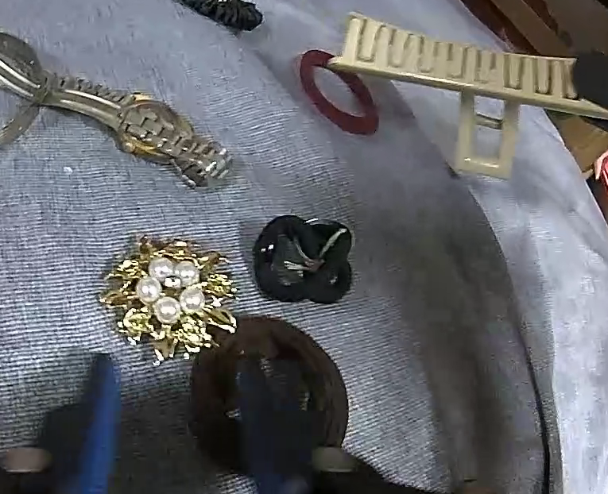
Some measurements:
<question>which is deeper the spot at pixel <91, 101> or the spot at pixel <226, 492>
Answer in a sentence.</question>
<answer>The spot at pixel <91, 101> sits farther back.</answer>
<question>which is deeper the spot at pixel <465, 301> or the spot at pixel <16, 217>
Answer in a sentence.</question>
<answer>The spot at pixel <465, 301> sits farther back.</answer>
<question>The spot at pixel <410, 50> is how far from the camera? Answer in a sentence.</question>
<answer>The camera is 18.4 centimetres from the spot at pixel <410, 50>.</answer>
<question>Is the spot at pixel <210, 75> more distant from the camera than 40 centimetres? True or false?</question>
<answer>false</answer>
<question>Using depth, how far is the spot at pixel <226, 492> from the spot at pixel <465, 301>? Tell me briefly.</question>
<answer>Around 13.0 centimetres.</answer>
<question>How far is it from the spot at pixel <91, 101> over to the spot at pixel <210, 75>? Tell me briefly.</question>
<answer>About 5.8 centimetres apart.</answer>
